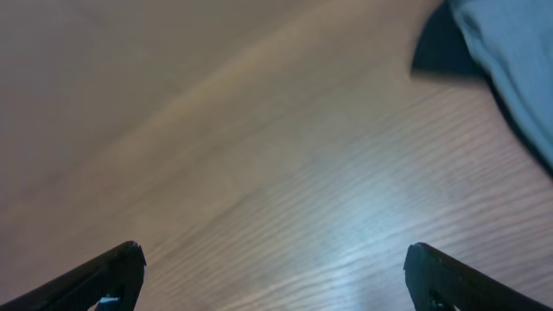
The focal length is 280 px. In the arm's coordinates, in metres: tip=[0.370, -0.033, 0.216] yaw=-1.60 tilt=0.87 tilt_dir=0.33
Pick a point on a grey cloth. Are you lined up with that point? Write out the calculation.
Grey cloth: pixel (505, 26)
Going straight down, the gripper lands at: (358, 262)
Error right in the image ≈ 0.169 m
Error up in the image ≈ 0.218 m
Image right, in the arm's axes = (cos(yaw), sin(yaw)) = (cos(-1.60), sin(-1.60)) = (-0.029, -1.000)
Image up, in the arm's axes = (-sin(yaw), cos(yaw)) = (1.000, -0.029)
Move = error right * image right + error up * image up = 0.169 * (-0.029, -1.000) + 0.218 * (1.000, -0.029) = (0.213, -0.175) m
Target = tip + move = (0.370, -0.033) + (0.213, -0.175) = (0.583, -0.208) m
Distance to move = sqrt(0.213^2 + (-0.175)^2) = 0.276 m
Lined up (within 0.02 m)? 0.276 >= 0.02, so no
